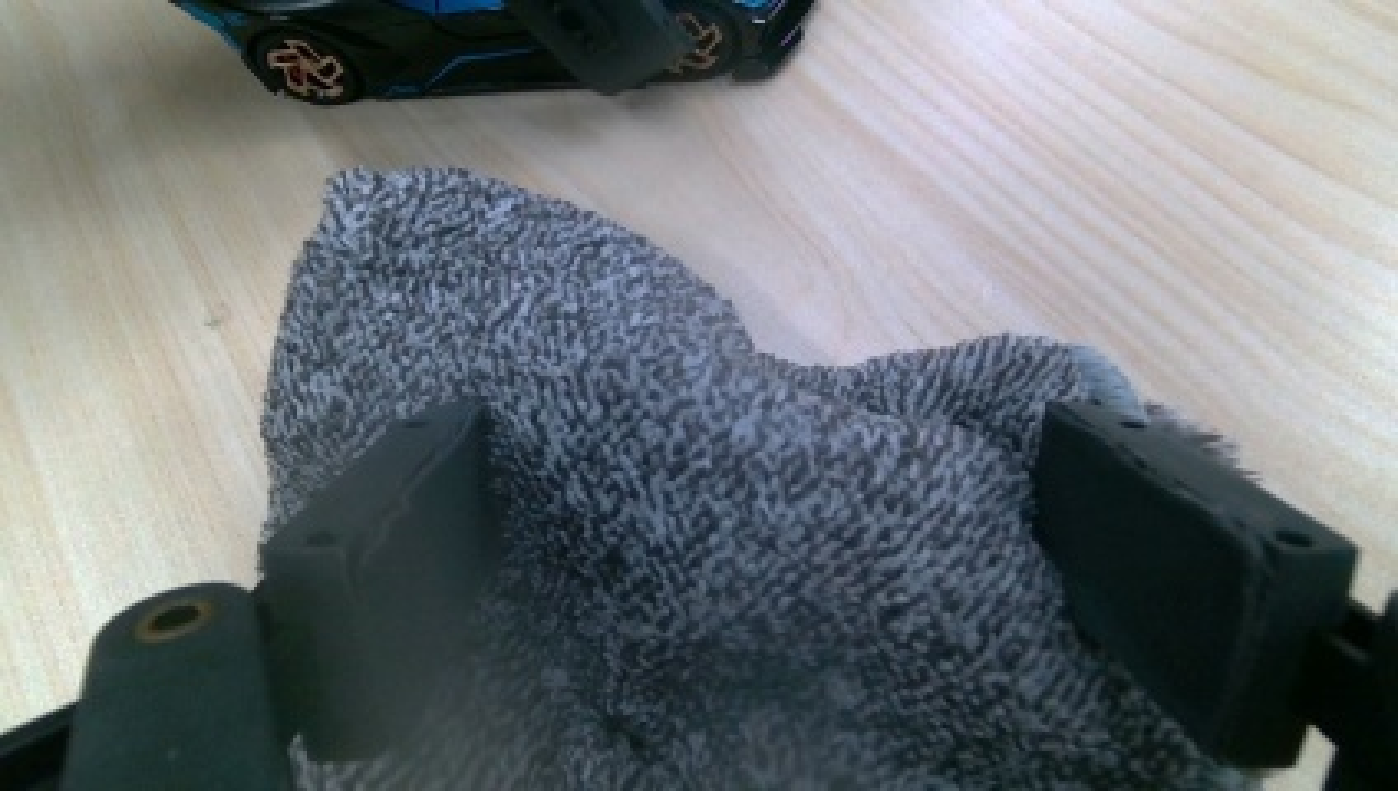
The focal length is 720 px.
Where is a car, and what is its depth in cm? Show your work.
Pixel: (331, 51)
Endpoints: (242, 52), (789, 52)
Apparent span = 789 - 242 = 547 px
Physical span ≈ 12.7 cm
Distance from the camera = focal length × physical span / apparent span = 720 × 12.7 / 547 = 16.7 cm
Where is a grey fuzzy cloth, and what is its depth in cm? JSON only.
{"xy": [769, 617], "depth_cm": 8.3}
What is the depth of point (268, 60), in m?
0.166
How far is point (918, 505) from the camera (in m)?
0.085
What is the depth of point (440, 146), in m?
0.171
